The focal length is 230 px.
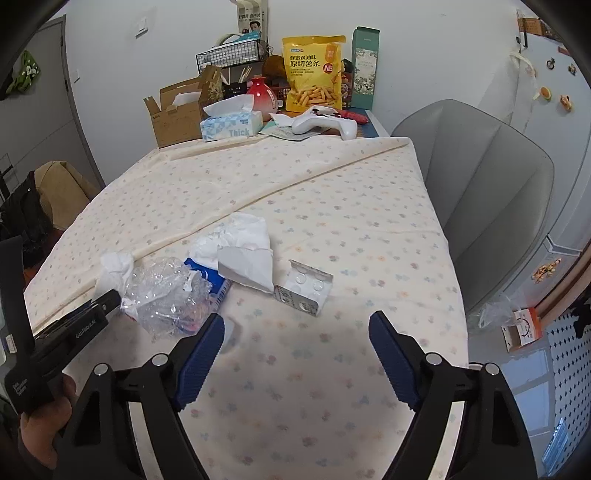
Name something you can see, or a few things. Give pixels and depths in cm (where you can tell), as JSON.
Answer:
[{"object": "white game controller", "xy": [325, 124], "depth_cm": 45.9}, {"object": "bottle", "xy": [166, 295], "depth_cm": 15.3}, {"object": "blister pack", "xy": [305, 288], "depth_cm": 20.7}, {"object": "tissue box", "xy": [231, 126], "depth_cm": 45.5}, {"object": "cardboard box", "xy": [174, 118], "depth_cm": 47.2}, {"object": "grey chair", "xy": [488, 192]}]

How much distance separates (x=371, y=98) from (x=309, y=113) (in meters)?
0.416

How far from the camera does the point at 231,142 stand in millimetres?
440

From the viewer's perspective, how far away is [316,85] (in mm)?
578

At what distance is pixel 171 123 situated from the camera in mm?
480

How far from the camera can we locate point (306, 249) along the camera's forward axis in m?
0.245

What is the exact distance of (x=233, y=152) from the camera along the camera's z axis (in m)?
0.431

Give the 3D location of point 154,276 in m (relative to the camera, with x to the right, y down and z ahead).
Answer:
(-0.128, 0.020, 0.177)

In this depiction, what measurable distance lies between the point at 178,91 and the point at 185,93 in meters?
0.071

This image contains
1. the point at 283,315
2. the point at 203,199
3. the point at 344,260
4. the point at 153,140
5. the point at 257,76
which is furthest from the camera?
the point at 153,140

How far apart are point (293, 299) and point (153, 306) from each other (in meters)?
0.114

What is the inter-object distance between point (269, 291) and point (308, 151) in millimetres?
286

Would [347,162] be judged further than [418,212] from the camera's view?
Yes

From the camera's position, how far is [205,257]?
0.203 meters

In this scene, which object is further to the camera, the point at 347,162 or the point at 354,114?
the point at 354,114

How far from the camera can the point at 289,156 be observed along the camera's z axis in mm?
373

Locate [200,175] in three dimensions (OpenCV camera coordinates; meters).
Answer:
(-0.168, -0.137, 0.359)

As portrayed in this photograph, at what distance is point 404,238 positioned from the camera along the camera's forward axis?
0.251m
